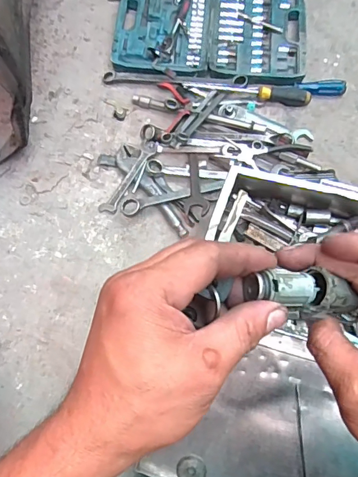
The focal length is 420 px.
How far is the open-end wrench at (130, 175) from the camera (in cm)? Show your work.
Opposite edges: (156, 145), (107, 212)
Physical size parallel to the image plane ≈ 15.2 cm
Apparent size = √((156 - 107)² + (212 - 145)²) = 83 px
Distance from the camera = focal length × physical size / apparent size = 420 × 15.2 / 83 = 76.9 cm
